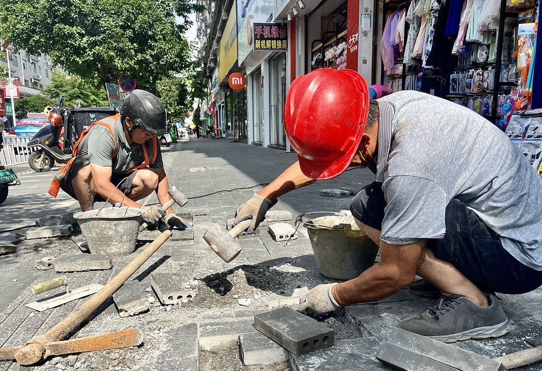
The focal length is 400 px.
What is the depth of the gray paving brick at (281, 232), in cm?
405.1
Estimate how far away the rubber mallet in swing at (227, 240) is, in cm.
246.5
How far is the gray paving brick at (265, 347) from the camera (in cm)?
205.3
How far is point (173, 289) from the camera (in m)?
2.75
